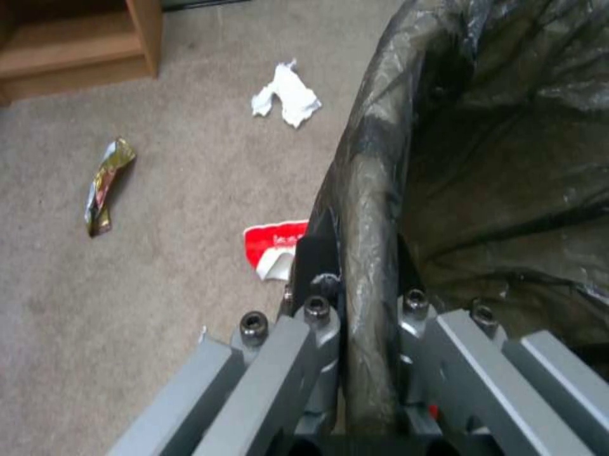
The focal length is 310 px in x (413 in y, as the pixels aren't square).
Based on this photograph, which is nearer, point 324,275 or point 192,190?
point 324,275

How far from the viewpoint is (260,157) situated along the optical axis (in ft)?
2.275

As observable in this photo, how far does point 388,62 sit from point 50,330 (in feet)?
2.030

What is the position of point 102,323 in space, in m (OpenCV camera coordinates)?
(-0.343, 0.109, 0.513)

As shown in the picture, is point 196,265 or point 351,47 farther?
point 351,47

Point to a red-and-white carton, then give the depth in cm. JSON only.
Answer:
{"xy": [274, 249], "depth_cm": 51.9}

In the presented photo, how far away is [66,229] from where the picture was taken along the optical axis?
0.608 meters

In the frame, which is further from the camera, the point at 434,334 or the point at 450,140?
the point at 450,140

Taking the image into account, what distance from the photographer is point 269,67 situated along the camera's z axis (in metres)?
0.861

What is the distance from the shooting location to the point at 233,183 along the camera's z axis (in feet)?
2.164

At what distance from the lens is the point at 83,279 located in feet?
1.814

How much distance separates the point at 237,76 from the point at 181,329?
1.839ft

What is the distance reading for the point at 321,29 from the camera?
95.6cm

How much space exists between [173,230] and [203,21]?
2.142ft

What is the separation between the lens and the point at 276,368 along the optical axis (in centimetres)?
7.5

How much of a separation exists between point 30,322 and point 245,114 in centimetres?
52.3

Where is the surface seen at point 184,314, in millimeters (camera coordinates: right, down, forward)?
(-204, 98, 515)

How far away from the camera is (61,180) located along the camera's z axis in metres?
0.674
